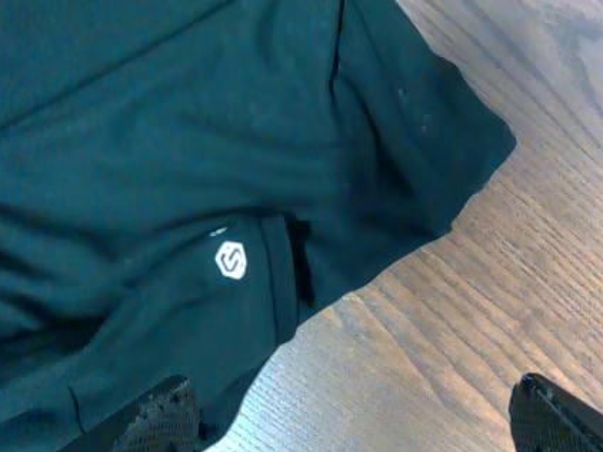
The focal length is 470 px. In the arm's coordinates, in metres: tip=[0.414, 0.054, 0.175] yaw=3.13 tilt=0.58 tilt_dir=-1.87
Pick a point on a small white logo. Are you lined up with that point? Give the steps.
Small white logo: pixel (230, 255)
Where the gripper would land: (300, 323)
Offset right in the picture: about -0.038 m
Offset up in the picture: about 0.036 m
Picture right, in the arm's axes = (cos(yaw), sin(yaw)) = (cos(3.13), sin(3.13)) = (-1.000, 0.012)
Picture up, in the arm's axes = (-sin(yaw), cos(yaw)) = (-0.012, -1.000)
Move = offset right * picture right + offset up * picture up = -0.038 * (-1.000, 0.012) + 0.036 * (-0.012, -1.000) = (0.038, -0.036) m
Target = tip + move = (0.414, 0.054) + (0.038, -0.036) = (0.452, 0.018) m
Length of the move = sqrt(0.038^2 + (-0.036)^2) = 0.052 m
Lined up (within 0.02 m)? 0.052 >= 0.02, so no
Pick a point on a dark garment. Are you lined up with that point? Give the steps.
Dark garment: pixel (135, 113)
Where the gripper would land: (300, 323)
Offset right in the picture: about -0.097 m
Offset up in the picture: about 0.118 m
Picture right, in the arm's axes = (cos(yaw), sin(yaw)) = (cos(3.13), sin(3.13)) = (-1.000, 0.012)
Picture up, in the arm's axes = (-sin(yaw), cos(yaw)) = (-0.012, -1.000)
Move = offset right * picture right + offset up * picture up = -0.097 * (-1.000, 0.012) + 0.118 * (-0.012, -1.000) = (0.096, -0.119) m
Target = tip + move = (0.414, 0.054) + (0.096, -0.119) = (0.510, -0.065) m
Length of the move = sqrt(0.096^2 + (-0.119)^2) = 0.153 m
Lined up (within 0.02 m)? 0.153 >= 0.02, so no
